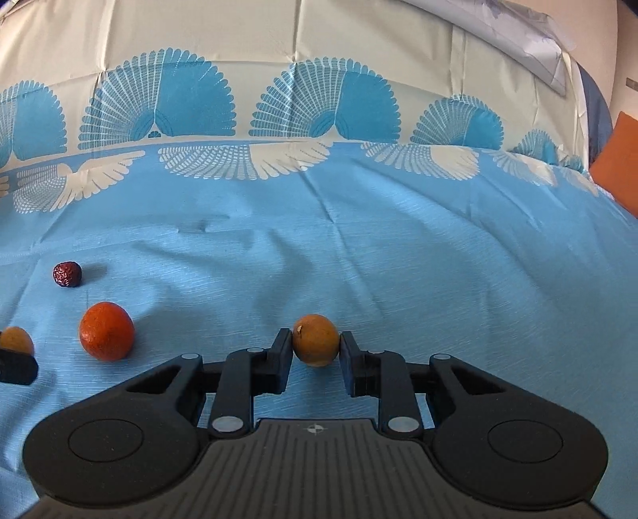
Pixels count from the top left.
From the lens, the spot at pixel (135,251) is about 22.4cm away.
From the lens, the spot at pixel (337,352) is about 13.2cm away.
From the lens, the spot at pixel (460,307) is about 20.6cm away.
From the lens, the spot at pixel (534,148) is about 58.3cm away.
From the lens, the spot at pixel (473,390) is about 7.4cm away.
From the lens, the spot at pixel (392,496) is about 3.7cm away.
